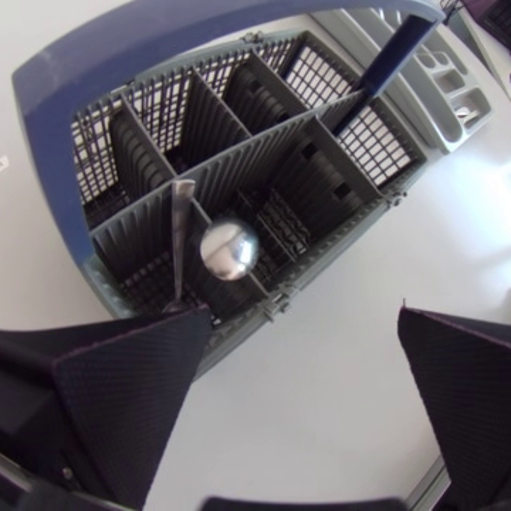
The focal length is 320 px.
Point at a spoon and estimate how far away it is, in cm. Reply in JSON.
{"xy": [226, 249], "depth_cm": 14.5}
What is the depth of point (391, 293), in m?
0.317
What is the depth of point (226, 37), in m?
0.352
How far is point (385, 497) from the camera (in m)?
0.232
